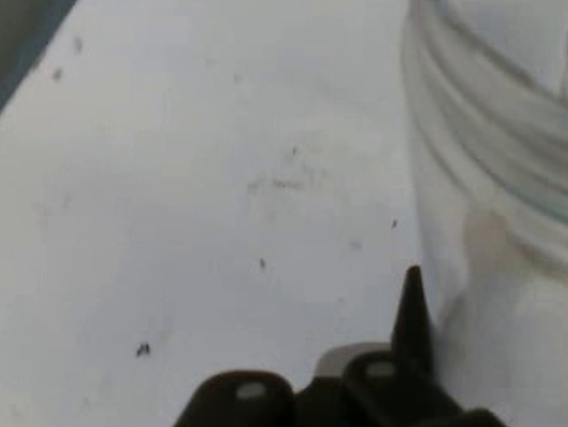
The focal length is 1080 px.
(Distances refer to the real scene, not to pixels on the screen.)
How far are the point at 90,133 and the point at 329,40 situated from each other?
0.307ft

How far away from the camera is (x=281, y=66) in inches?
15.64

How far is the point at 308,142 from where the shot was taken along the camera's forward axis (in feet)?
1.232

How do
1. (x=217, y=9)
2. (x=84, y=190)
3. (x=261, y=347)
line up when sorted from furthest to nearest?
(x=217, y=9)
(x=84, y=190)
(x=261, y=347)

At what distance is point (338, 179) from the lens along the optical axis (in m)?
0.365

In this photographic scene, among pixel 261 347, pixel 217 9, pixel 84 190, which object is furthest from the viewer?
pixel 217 9

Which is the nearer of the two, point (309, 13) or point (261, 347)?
point (261, 347)

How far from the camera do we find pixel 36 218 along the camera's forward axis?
365 millimetres

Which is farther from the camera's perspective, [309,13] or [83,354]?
[309,13]

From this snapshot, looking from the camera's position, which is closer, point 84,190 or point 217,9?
point 84,190

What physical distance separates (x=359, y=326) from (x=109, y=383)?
0.075 meters

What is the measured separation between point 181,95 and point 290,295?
0.309 feet

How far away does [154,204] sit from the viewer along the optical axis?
0.364 metres

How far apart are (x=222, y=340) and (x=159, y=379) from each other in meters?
0.021

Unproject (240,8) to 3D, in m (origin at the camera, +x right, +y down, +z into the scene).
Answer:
(-0.017, -0.079, 0.416)

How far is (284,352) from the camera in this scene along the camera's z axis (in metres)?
0.328

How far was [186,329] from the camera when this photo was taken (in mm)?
336

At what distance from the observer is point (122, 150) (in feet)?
1.242

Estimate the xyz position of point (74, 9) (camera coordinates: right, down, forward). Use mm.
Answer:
(-80, -78, 421)

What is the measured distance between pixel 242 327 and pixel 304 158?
68 mm

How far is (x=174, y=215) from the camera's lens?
362 millimetres

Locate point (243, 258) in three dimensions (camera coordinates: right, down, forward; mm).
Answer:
(-13, 14, 349)
